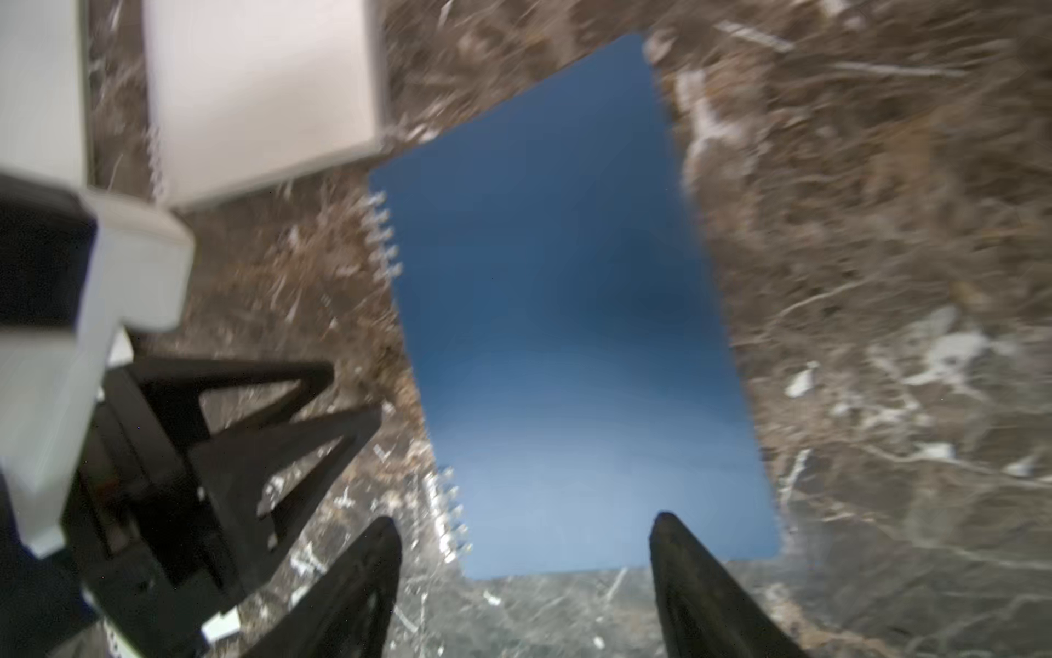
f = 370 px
How wide should I open the fingers to get around the blue notebook?
1) 7.0 cm 2) 4.6 cm 3) 10.5 cm 4) 15.7 cm
-> 4
Quick one: depth of the blue notebook?
1) 32.0 cm 2) 10.0 cm 3) 17.9 cm 4) 57.2 cm
-> 3
